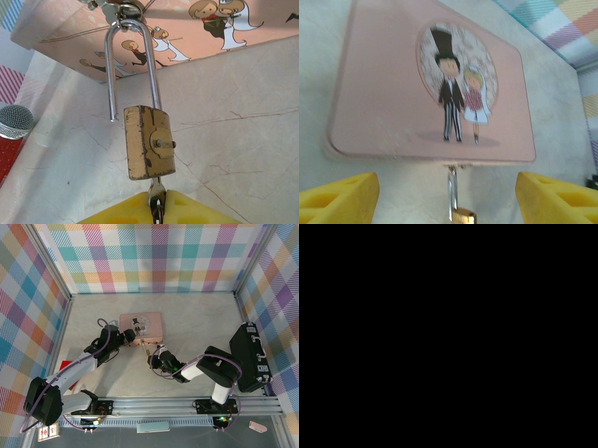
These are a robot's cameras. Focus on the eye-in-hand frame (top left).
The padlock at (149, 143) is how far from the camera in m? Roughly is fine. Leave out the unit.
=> 0.08
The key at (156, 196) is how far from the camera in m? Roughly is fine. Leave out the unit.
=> 0.08
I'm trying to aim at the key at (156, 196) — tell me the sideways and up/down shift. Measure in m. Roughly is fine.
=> 0.00 to the left and 0.01 up
